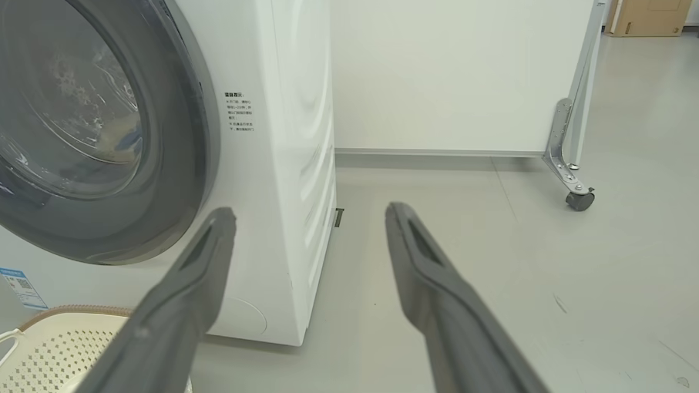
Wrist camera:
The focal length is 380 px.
the surface at (87,189) observed depth - 52 cm.
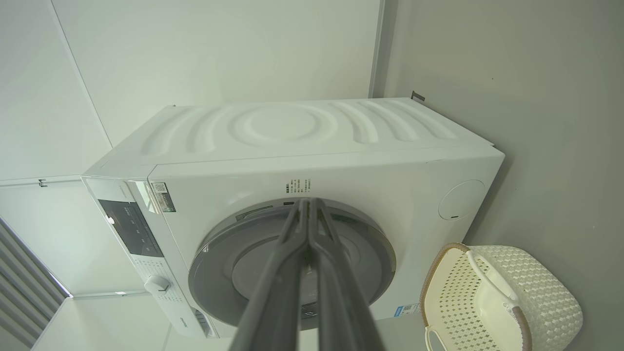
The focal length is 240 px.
the surface at (558,89) observed depth - 31 cm.
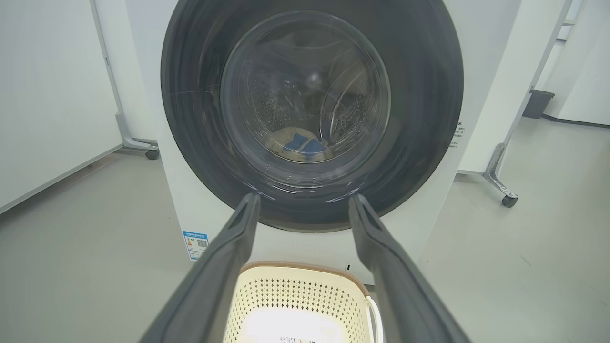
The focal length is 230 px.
the surface at (171,96) observed depth - 37 cm.
